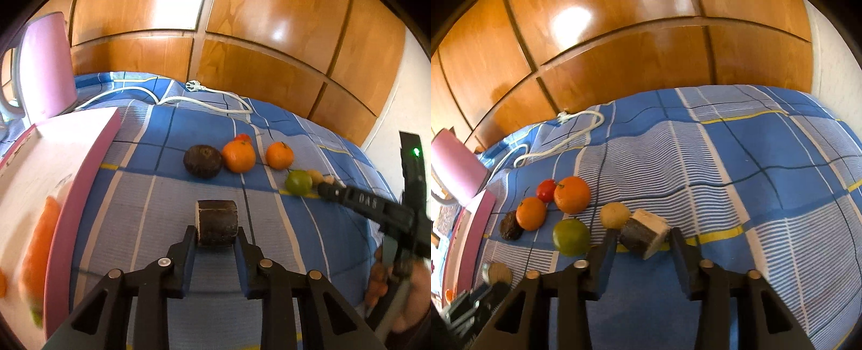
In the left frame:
Not the length, the width: how wide is the dark round fruit at pixel 202,161? Tell me briefly.
1.5 inches
How far do you reckon the green fruit at pixel 299,182 is from the dark round fruit at pixel 202,161? Tell me briefly.
About 4.3 inches, straight-line.
